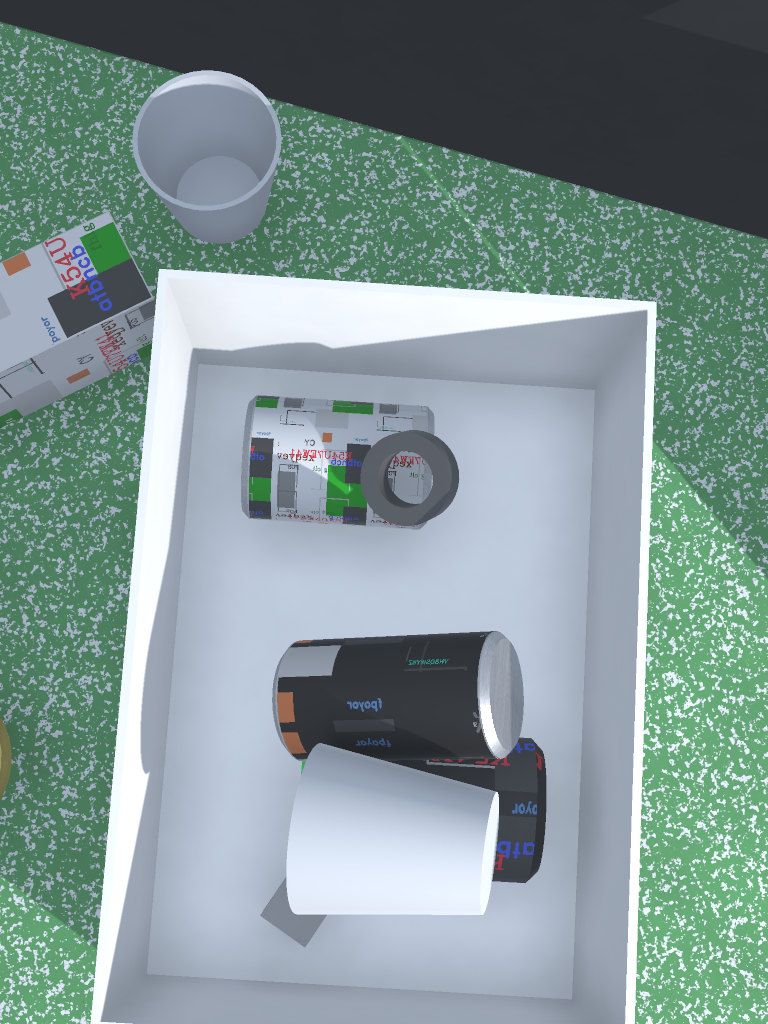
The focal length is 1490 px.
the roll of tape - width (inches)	2.2
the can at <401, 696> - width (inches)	2.5
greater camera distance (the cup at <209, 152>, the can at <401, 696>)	cup
